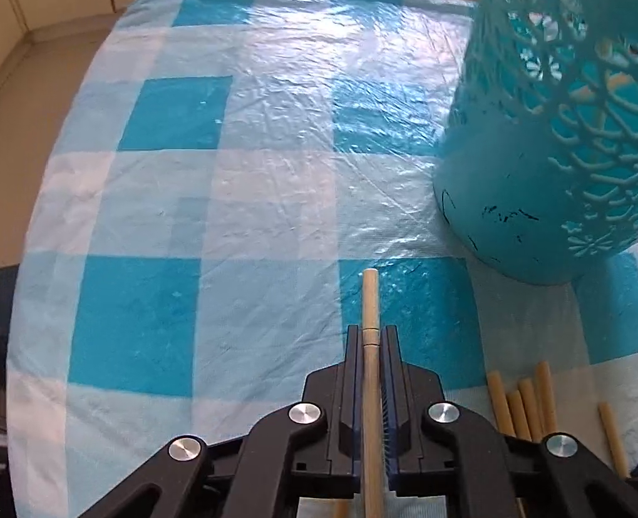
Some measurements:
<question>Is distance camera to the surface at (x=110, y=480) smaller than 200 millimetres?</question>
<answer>Yes.</answer>
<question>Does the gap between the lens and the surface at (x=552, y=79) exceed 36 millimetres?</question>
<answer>Yes.</answer>
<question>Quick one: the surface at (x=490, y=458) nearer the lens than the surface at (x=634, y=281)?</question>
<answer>Yes.</answer>
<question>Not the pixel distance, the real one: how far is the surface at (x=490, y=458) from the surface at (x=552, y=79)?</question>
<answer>89 millimetres</answer>
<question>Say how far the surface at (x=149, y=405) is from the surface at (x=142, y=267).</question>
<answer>approx 55 millimetres</answer>
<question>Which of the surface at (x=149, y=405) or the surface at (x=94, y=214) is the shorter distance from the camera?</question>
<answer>That's the surface at (x=149, y=405).</answer>
